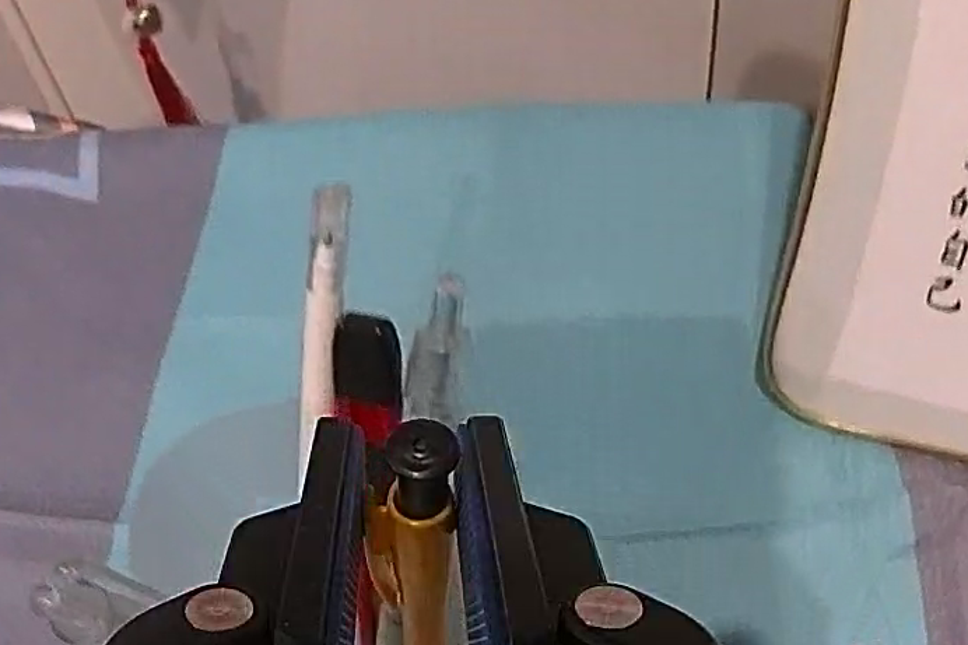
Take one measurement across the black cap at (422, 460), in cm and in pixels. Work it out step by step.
Real size: about 1.4 cm
Endpoints: (422, 420), (422, 519)
Size in pixels = 519 - 420 = 99 px
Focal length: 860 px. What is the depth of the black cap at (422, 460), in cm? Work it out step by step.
Distance = focal length * real size / size in pixels = 860 * 1.4 / 99 = 12.2 cm
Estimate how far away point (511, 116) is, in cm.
36.5
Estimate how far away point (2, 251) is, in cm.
35.7
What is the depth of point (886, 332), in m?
0.23
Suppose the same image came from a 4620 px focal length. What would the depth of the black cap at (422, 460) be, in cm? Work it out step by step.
Distance = focal length * real size / size in pixels = 4620 * 1.4 / 99 = 65.3 cm
